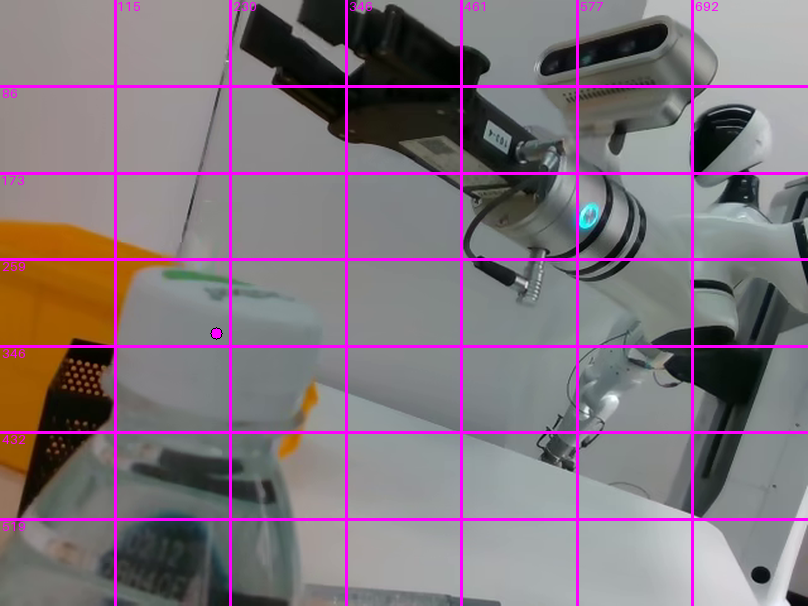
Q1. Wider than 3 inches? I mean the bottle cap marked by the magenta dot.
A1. no

